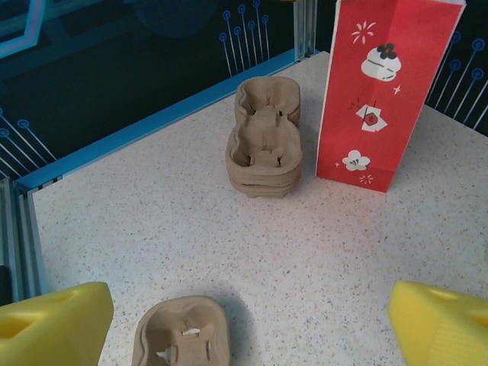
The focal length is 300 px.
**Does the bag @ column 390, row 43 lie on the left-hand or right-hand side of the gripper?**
Confirmed: right.

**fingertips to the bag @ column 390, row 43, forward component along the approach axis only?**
About 25.8 cm, forward only.

